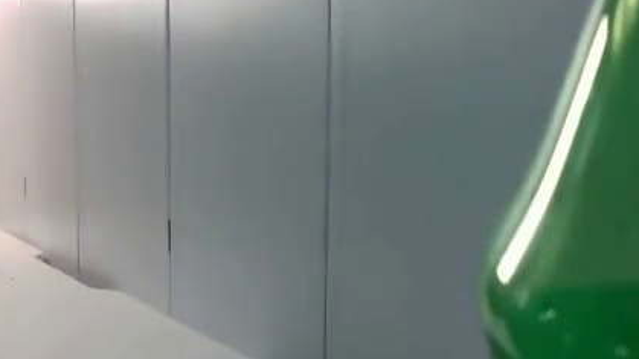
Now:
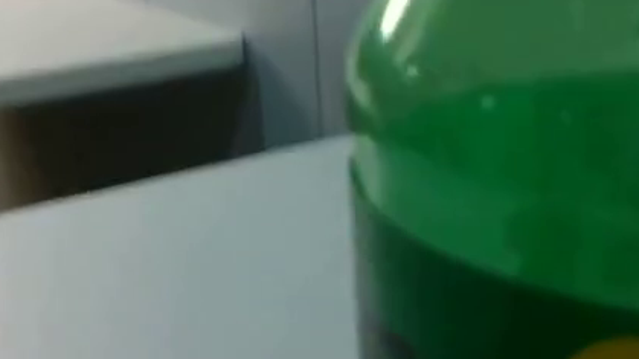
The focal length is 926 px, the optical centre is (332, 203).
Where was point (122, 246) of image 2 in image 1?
out of view
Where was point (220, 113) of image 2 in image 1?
out of view
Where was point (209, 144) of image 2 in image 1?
out of view
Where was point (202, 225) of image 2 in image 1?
out of view
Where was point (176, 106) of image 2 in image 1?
out of view
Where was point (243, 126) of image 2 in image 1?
out of view
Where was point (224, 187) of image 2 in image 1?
out of view
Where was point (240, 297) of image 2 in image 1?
out of view
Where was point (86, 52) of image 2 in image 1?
out of view
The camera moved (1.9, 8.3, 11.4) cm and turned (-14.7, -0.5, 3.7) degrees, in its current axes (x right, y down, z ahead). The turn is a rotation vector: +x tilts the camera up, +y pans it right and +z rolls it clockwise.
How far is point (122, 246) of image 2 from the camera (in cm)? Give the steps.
Match in image 1: out of view, so can't triangulate
Estimated depth ≈ 45.3 cm
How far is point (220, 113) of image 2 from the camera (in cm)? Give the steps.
Match in image 1: out of view, so can't triangulate
Estimated depth ≈ 99.5 cm
